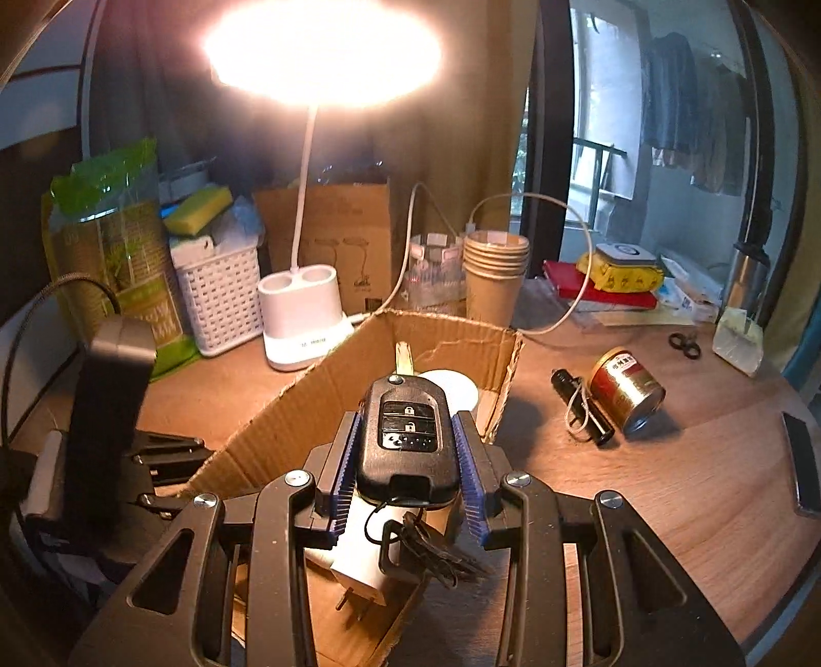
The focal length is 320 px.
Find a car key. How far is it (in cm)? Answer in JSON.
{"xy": [409, 464], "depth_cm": 8.9}
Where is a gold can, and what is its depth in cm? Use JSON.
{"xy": [622, 385], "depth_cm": 22.0}
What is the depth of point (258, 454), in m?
0.173
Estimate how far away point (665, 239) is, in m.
1.681
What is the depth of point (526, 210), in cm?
56.0
